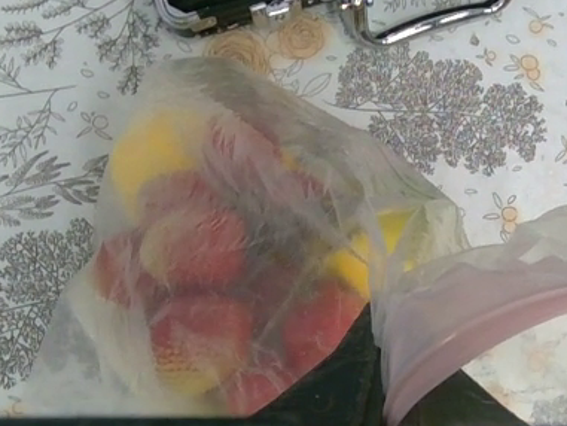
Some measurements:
Seen from the camera, point (x=503, y=183) lies at a depth of 0.376m.
Point (x=26, y=371) lies at a distance from point (x=529, y=216) of about 0.302m.
Relative to the camera, point (x=48, y=15) sits at a depth of 0.397m.
From the lens, point (x=529, y=216) is about 0.373m away.
From where the picture was taken, point (x=546, y=191) is about 0.374m away.
Point (x=520, y=6) sits 0.385m from the camera.
The picture puts point (x=424, y=137) at a depth of 0.381m.
